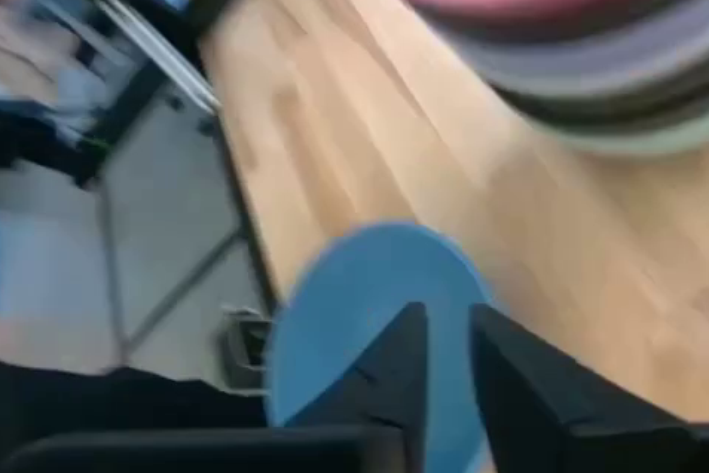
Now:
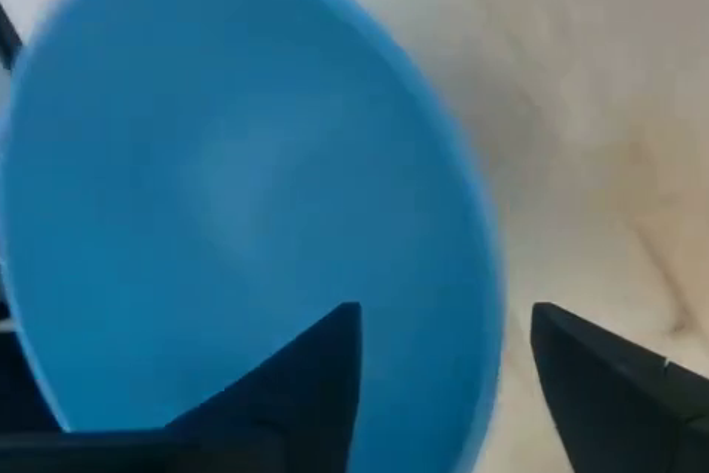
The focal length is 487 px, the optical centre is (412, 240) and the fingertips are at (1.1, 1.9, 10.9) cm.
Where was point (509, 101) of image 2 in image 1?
[529, 295]
